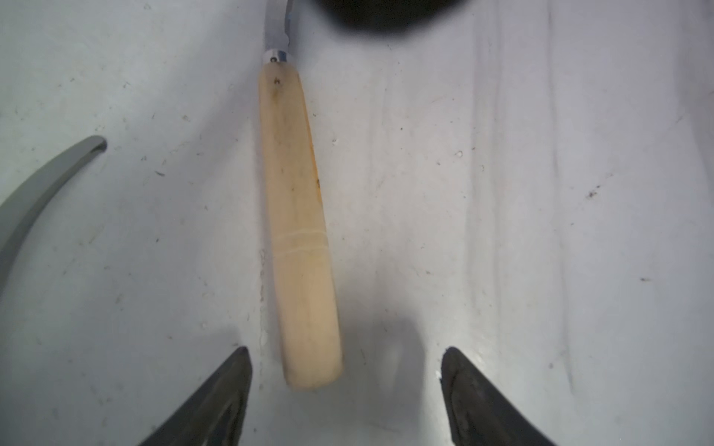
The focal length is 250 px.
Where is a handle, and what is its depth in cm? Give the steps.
Location: (298, 234)
Endpoints: (281, 62), (315, 387)
Size in pixels = √((315 - 281)² + (387 - 62)²) = 327 px
Real size ≈ 13.1 cm
Depth = focal length · real size / size in pixels = 250 · 13.1 / 327 = 10.0 cm
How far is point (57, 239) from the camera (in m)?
0.116
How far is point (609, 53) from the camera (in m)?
0.150
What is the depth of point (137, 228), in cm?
11.8
